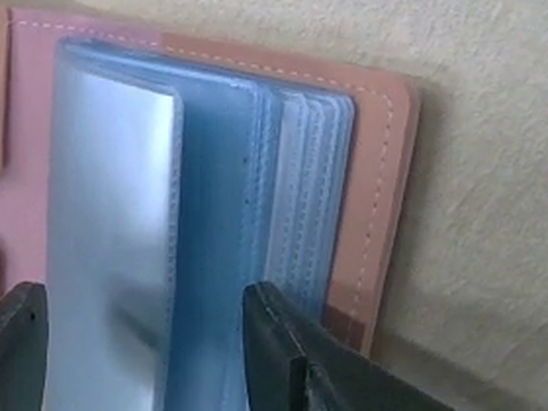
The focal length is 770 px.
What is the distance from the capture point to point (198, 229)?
0.494 feet

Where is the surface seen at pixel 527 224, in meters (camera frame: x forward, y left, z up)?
(0.140, -0.043, -0.003)

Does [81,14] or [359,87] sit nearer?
[359,87]

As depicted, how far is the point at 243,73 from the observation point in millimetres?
151

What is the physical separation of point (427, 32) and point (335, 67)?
1.7 centimetres

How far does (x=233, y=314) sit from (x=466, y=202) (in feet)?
0.159

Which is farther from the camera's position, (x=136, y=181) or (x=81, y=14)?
(x=81, y=14)

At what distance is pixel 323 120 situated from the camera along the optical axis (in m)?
0.140

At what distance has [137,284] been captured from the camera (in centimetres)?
15.2

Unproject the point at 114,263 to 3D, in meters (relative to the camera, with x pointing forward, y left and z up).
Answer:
(0.155, 0.033, -0.012)

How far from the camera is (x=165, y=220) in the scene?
0.145 metres

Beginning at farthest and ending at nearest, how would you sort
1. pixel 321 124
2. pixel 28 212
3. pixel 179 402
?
pixel 28 212 → pixel 179 402 → pixel 321 124

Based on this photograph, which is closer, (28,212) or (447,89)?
(447,89)

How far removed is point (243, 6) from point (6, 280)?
9.5 centimetres

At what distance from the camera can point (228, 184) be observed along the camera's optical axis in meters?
0.146

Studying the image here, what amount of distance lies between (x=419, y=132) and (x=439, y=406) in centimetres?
6.6

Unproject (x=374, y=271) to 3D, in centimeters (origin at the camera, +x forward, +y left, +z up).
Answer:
(14.8, -1.8, -1.2)

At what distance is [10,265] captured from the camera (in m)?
0.193

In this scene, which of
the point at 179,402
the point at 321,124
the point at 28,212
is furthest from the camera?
the point at 28,212

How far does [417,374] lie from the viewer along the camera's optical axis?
6.16 inches

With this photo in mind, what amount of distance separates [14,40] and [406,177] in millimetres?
93

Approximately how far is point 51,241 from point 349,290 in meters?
0.069

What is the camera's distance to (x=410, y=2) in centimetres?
14.1
